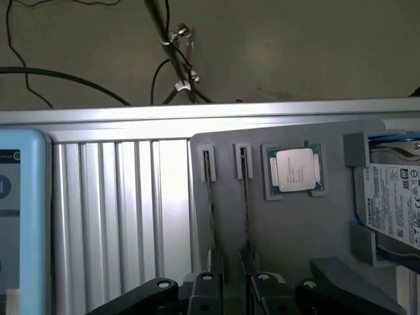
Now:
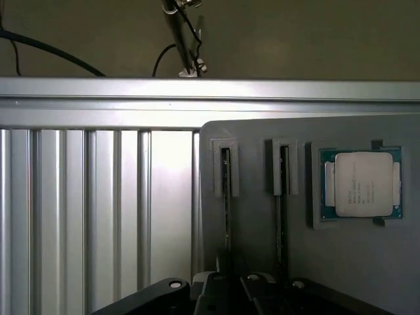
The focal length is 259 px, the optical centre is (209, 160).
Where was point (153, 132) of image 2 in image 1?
[160, 141]
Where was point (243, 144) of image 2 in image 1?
[218, 147]
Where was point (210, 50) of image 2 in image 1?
[203, 58]
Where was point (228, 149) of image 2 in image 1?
[207, 151]
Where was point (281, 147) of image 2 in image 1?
[241, 148]
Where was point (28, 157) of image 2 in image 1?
[77, 163]
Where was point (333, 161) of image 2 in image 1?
[275, 156]
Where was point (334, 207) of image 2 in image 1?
[278, 186]
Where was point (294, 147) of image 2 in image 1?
[249, 148]
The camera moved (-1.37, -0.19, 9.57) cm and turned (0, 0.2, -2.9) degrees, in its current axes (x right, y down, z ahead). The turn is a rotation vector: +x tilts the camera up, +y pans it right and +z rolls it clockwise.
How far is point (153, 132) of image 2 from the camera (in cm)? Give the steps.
Match in image 1: (160, 141)
Lens distortion: small
With the camera's turn undone = (160, 141) rotated by (0, -0.2, 2.9) degrees = (160, 139)
Parallax in x = 160 - 153 = 7 px, too small to triangulate
Estimated depth ≈ 18.9 cm
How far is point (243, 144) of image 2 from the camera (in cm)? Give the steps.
Match in image 1: (218, 147)
Lens distortion: small
With the camera's turn undone = (218, 147) rotated by (0, -0.2, 2.9) degrees = (218, 147)
Parallax in x = 218 - 243 = -25 px
Pixels from centre = 218 - 209 = 9 px
Depth = (focal length × move right - pixels from centre × move ahead) / parallax = (259 × (-1.37) - 9 × 9.57) / (-25) = (-354.83 - 86.13) / (-25) = -440.96 / (-25) = 17.6 cm
